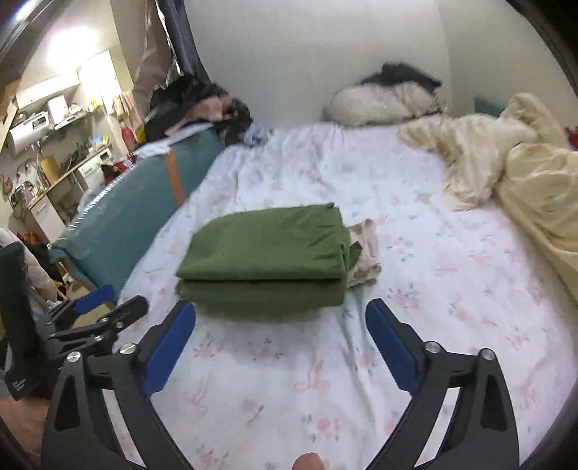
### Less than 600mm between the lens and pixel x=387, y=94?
No

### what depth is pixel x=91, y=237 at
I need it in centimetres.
About 34.0cm

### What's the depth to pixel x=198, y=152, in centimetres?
About 80.2cm

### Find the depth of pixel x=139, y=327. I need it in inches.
About 13.8in

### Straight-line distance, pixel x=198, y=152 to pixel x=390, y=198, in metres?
About 0.724m

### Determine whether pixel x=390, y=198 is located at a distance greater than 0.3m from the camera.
Yes

